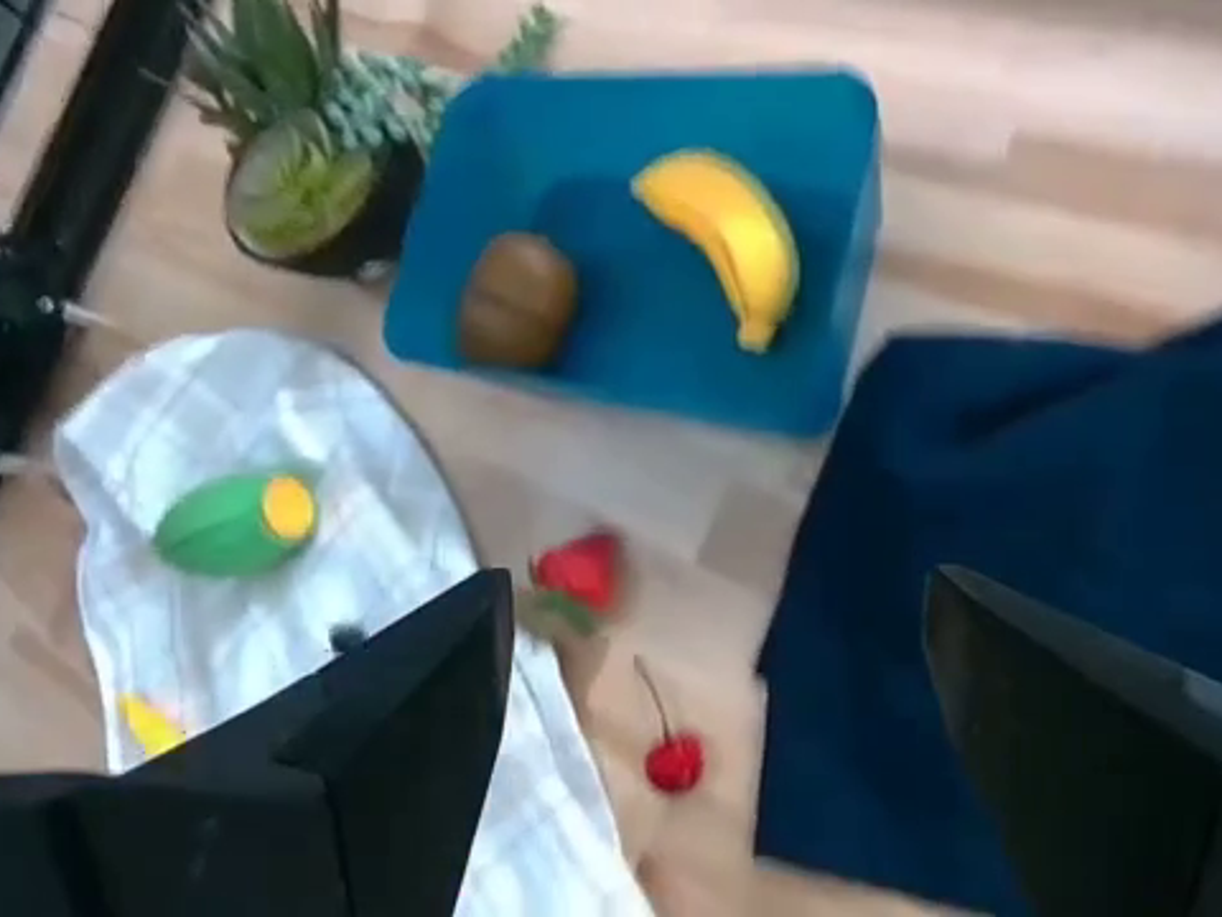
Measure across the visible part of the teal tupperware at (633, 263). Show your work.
Physical span: about 13.6 cm
Endpoints: (607, 404), (668, 75)
Span in the image = sqrt((668 - 607)^2 + (404 - 75)^2) = 335 px
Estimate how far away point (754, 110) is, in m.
0.315
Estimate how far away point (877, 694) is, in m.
0.298
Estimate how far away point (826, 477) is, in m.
0.315
